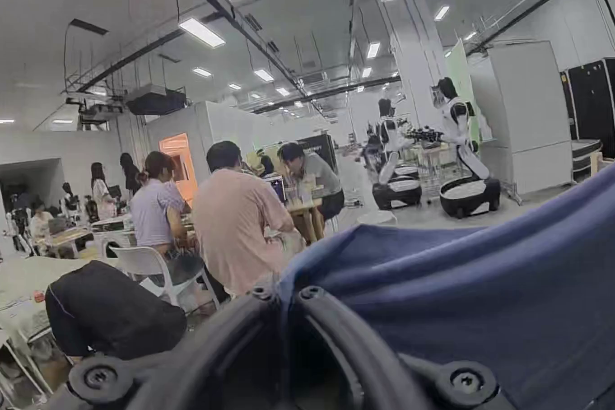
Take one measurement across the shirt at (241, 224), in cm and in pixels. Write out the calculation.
True size ≈ 49.1 cm
Edge pixels: (200, 249), (280, 202)
Apparent size = √((280 − 200)² + (249 − 202)²) = 93 px
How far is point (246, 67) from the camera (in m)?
7.394
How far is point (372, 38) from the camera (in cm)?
602.8
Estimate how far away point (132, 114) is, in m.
6.576
